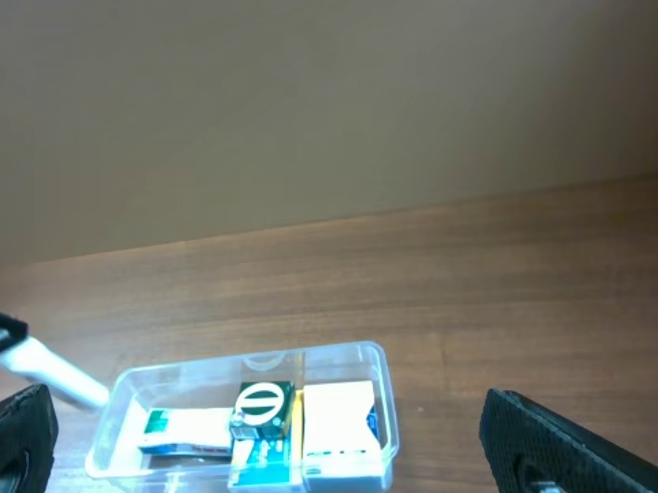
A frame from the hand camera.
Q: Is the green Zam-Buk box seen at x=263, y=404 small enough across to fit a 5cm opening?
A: nope
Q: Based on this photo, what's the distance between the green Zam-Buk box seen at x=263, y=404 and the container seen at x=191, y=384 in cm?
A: 10.1cm
